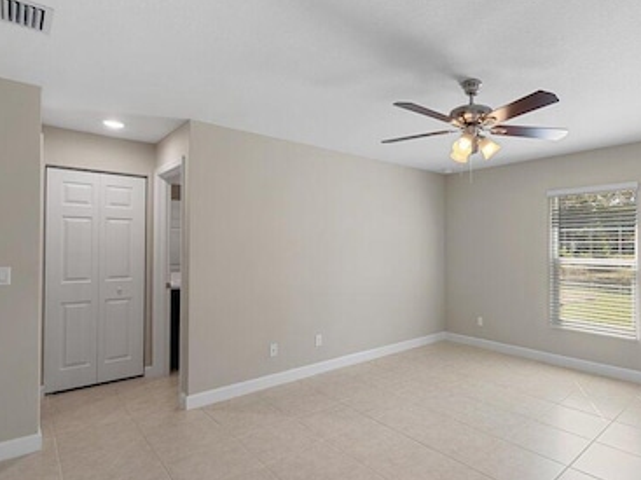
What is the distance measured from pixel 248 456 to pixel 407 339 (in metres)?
3.07

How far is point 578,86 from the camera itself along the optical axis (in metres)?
2.50

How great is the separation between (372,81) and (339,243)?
88.5 inches

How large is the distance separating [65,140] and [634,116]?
5.15 meters

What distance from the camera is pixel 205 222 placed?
150 inches

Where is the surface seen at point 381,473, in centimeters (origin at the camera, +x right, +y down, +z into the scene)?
(40, 146, 233)

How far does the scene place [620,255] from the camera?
12.0 ft

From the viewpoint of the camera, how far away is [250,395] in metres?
3.86

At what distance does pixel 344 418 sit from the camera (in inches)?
125

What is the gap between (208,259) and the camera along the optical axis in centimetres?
380

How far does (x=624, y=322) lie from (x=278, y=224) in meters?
3.79

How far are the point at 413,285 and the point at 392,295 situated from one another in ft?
1.38

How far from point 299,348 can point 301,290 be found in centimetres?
62

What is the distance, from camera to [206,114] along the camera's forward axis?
12.0ft

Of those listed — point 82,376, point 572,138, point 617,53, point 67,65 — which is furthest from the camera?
point 82,376

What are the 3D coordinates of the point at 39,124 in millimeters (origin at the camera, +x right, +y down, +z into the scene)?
(-1835, -758, 3213)

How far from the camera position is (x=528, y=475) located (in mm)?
2128

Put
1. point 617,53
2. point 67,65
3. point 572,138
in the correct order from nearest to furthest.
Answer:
point 617,53, point 67,65, point 572,138

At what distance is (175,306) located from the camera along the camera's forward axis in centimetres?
505

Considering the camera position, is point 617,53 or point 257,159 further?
point 257,159

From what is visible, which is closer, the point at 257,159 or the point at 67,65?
the point at 67,65

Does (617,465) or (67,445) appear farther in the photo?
(67,445)

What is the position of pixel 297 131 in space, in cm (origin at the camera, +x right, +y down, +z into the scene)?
(-15, -102, 402)
